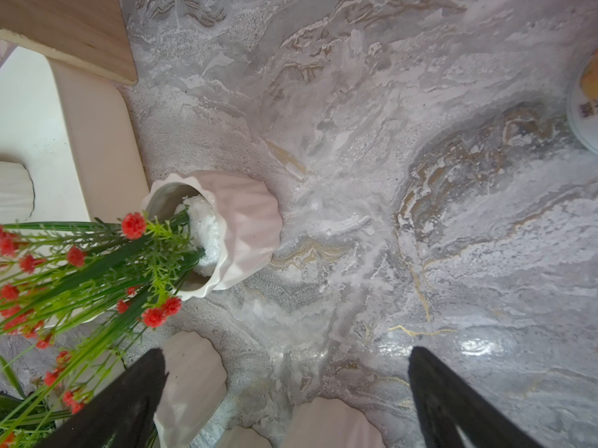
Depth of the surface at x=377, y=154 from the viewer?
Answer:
Approximately 7.8in.
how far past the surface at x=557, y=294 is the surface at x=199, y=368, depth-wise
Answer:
3.2in behind.
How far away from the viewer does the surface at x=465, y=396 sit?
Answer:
3.0in, roughly.
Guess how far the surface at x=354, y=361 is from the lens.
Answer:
Estimated at 8.9in.
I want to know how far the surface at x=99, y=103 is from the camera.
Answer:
Estimated at 9.5in.
